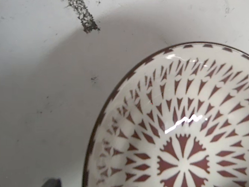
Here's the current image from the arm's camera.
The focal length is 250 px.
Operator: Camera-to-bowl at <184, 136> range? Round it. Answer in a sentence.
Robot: In this image, the depth of the bowl at <184, 136> is roughly 16 cm.
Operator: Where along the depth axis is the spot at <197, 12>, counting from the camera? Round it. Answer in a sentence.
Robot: The spot at <197, 12> appears at a camera distance of 19 cm.
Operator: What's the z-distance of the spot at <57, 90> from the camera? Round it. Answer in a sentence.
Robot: The spot at <57, 90> sits 17 cm from the camera.
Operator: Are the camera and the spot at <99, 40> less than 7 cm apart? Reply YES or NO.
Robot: NO
